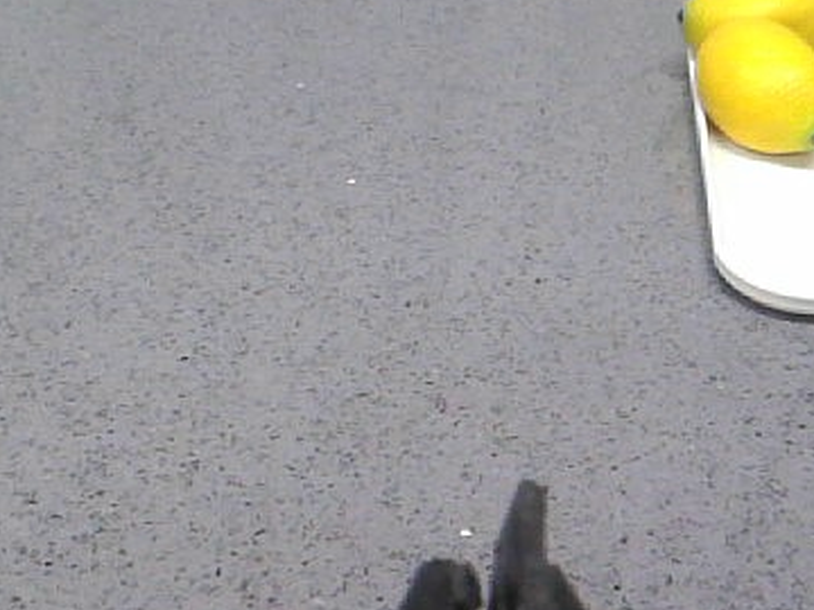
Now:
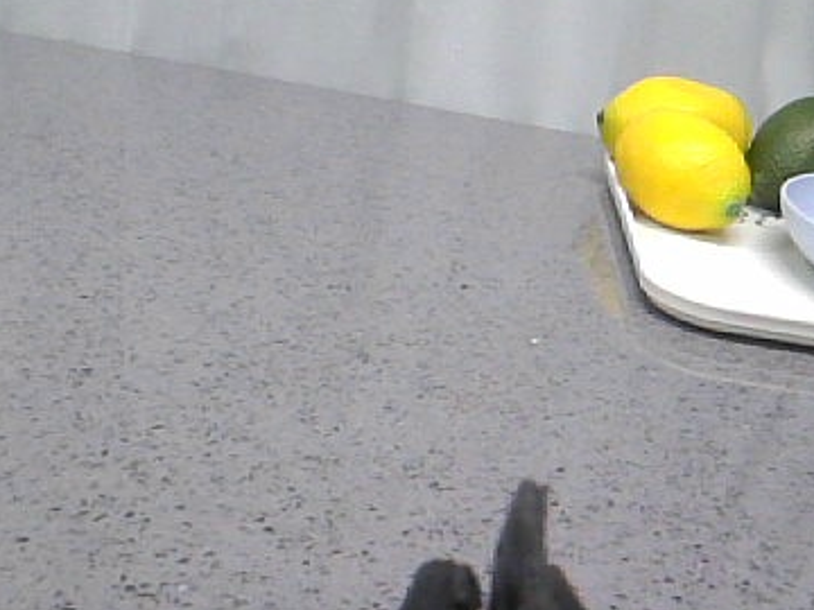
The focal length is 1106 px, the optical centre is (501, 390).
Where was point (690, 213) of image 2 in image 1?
[772, 140]
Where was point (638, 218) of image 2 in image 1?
[717, 139]
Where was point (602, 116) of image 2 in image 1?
[683, 13]
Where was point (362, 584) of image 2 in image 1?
out of view
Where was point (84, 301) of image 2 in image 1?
[185, 362]
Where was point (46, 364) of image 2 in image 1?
[159, 459]
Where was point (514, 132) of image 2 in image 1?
[594, 5]
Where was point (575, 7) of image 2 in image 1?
out of view
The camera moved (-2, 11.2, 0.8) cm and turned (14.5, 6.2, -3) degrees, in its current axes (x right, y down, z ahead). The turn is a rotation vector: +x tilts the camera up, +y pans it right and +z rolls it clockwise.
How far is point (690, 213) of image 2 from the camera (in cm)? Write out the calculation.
Same point in image 1: (772, 140)
Lens distortion: small
With the camera's turn undone = (772, 140) rotated by (-14.5, -6.2, 3) degrees = (648, 437)
Shift in y = 437 − 213 = 224 px
Pixels from centre = 437 − 390 = 47 px
Depth = (focal length × move down − pixels from centre × move ahead) ÷ shift = (1106 × 11.2 − 47 × 0.8) ÷ 224 = (12387.2 − 37.6) ÷ 224 = 12349.6 ÷ 224 = 55.1 cm
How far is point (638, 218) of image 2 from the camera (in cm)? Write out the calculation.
Same point in image 1: (717, 139)
Lens distortion: small
With the camera's turn undone = (717, 139) rotated by (-14.5, -6.2, 3) degrees = (596, 433)
Shift in y = 433 − 218 = 215 px
Pixels from centre = 433 − 390 = 43 px
Depth = (focal length × move down − pixels from centre × move ahead) ÷ shift = (1106 × 11.2 − 43 × 0.8) ÷ 215 = (12387.2 − 34.4) ÷ 215 = 12352.8 ÷ 215 = 57.5 cm
